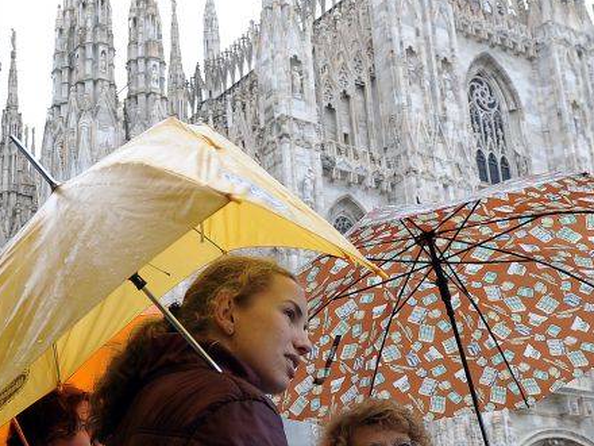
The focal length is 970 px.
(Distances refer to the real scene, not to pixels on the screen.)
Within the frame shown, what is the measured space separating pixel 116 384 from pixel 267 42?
19.7 m

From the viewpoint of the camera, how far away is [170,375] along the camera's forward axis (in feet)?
6.90

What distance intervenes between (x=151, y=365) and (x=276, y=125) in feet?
60.0

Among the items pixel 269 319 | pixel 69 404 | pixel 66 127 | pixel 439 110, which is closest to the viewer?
pixel 269 319

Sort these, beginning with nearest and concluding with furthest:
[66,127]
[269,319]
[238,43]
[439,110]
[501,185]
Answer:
1. [269,319]
2. [501,185]
3. [66,127]
4. [439,110]
5. [238,43]

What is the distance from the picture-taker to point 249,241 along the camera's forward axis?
3.14 metres

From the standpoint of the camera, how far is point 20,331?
7.48 feet

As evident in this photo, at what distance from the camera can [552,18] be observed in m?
28.2

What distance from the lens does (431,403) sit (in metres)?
4.84

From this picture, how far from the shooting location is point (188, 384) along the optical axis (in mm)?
2029

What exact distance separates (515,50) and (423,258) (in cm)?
2419

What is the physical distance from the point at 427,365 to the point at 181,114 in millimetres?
21103

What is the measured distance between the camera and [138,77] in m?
19.8

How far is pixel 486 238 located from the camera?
4.47m

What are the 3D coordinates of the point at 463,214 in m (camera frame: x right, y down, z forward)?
(0.72, -0.04, 4.24)

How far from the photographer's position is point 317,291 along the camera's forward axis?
461 cm

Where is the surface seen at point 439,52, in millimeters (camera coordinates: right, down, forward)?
(3551, -4268, 24226)

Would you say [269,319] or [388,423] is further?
[388,423]

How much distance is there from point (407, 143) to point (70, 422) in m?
19.2

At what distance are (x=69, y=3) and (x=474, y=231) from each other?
19270mm

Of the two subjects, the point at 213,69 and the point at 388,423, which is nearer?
the point at 388,423

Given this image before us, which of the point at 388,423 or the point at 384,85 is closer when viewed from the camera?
the point at 388,423

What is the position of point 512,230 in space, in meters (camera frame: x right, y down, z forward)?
(0.97, 0.03, 4.44)
